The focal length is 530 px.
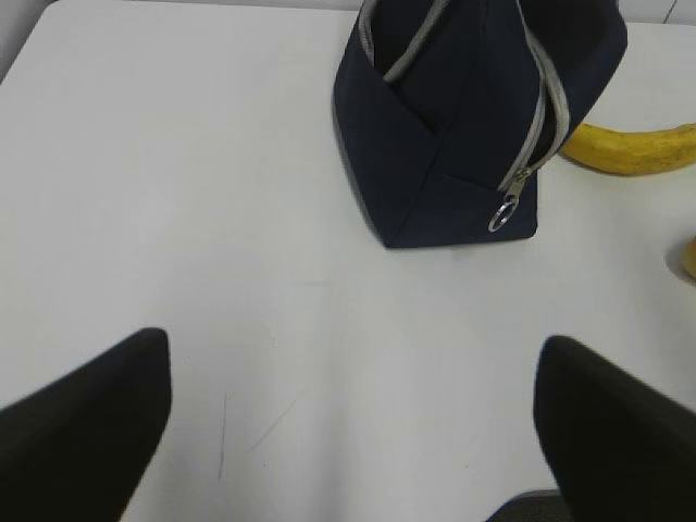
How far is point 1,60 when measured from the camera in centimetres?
59.8

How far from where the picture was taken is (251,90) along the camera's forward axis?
0.572m

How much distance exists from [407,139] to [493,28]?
3.84 inches

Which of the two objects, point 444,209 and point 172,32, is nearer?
point 444,209

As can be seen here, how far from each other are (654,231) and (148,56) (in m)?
0.543

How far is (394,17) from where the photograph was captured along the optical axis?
401 mm

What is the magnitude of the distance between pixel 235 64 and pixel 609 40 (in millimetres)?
404

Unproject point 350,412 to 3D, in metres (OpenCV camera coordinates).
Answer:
(0.002, 0.114, 0.358)

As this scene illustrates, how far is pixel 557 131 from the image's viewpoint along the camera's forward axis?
0.326 m

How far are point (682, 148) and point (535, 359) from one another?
0.265 meters

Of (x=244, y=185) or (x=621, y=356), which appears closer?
(x=621, y=356)

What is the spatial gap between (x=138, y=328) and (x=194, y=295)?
4.5cm

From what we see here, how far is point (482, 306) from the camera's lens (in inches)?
16.41

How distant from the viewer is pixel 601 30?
324 mm

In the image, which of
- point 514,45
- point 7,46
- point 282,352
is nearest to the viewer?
point 514,45

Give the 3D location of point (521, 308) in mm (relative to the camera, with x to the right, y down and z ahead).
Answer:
(135, 51, 417)

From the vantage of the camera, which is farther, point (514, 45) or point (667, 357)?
point (667, 357)

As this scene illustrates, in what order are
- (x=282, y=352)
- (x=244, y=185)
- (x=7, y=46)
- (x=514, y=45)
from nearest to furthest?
1. (x=514, y=45)
2. (x=282, y=352)
3. (x=244, y=185)
4. (x=7, y=46)

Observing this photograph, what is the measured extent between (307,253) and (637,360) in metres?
0.261

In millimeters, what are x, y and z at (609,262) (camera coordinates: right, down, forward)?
(218, 17, 450)

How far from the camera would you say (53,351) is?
1.226 feet

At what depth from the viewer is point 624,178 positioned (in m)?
0.514

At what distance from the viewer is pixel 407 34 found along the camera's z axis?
0.384 metres
